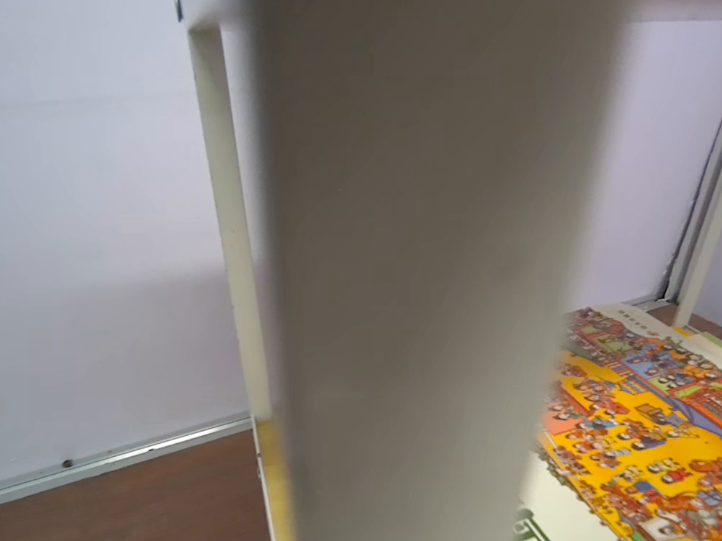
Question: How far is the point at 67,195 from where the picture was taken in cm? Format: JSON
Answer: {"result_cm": 39.5}

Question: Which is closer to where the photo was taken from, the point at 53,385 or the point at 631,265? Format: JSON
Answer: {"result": "point at 53,385"}

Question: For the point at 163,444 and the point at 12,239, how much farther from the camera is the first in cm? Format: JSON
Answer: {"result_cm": 7.7}

